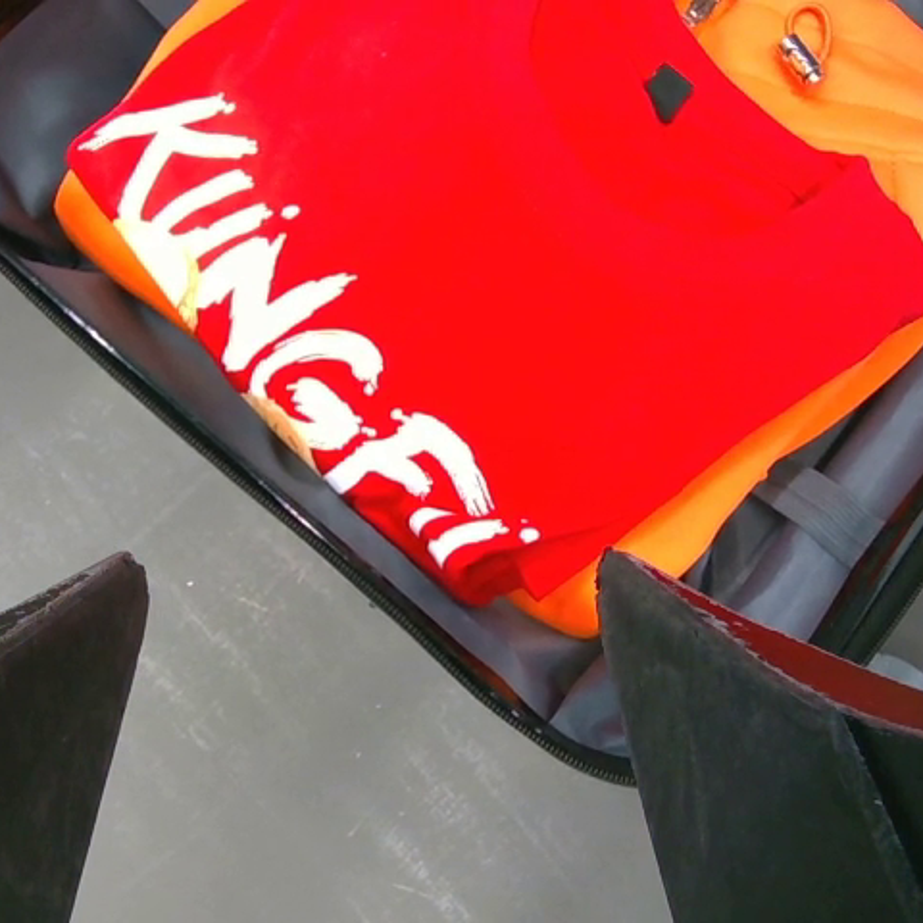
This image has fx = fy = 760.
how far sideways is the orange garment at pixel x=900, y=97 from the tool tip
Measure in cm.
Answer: 21.2 to the right
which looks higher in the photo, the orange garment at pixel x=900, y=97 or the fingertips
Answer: the orange garment at pixel x=900, y=97
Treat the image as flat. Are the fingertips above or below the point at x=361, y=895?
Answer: above
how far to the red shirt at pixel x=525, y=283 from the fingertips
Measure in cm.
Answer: 16.1
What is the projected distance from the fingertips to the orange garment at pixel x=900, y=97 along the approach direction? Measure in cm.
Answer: 22.9
